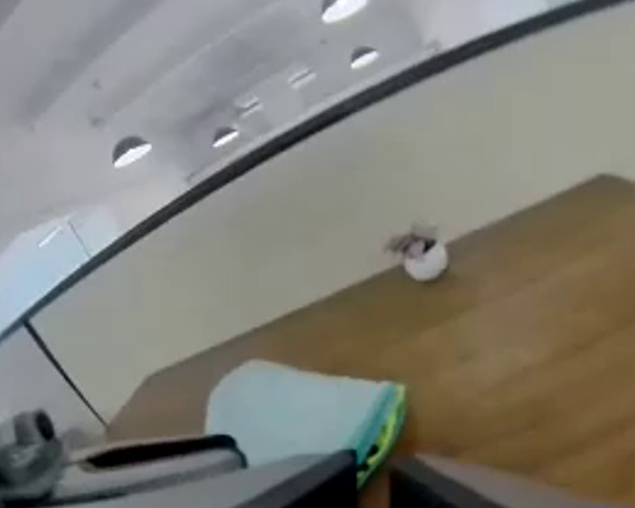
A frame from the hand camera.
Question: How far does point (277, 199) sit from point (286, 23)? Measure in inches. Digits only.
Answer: 189.3

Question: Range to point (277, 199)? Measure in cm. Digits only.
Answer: 61.1

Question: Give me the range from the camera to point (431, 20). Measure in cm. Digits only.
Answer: 416.9

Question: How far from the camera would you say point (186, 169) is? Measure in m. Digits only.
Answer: 5.561

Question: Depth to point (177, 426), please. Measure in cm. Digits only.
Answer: 49.9

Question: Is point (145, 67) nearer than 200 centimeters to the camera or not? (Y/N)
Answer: N

